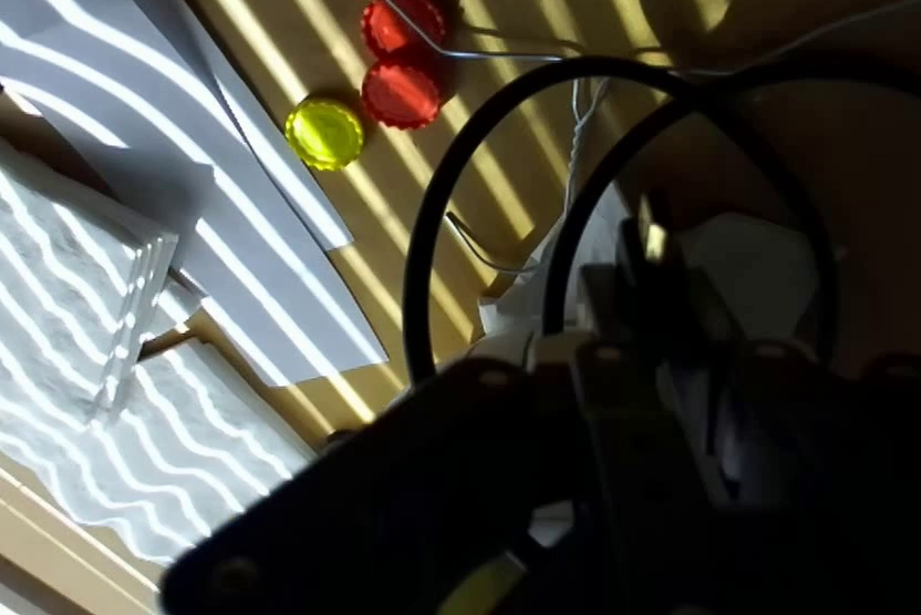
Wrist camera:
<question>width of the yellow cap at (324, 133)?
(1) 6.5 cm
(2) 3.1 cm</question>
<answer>2</answer>
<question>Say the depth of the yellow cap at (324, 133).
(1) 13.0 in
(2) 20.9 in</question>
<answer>1</answer>
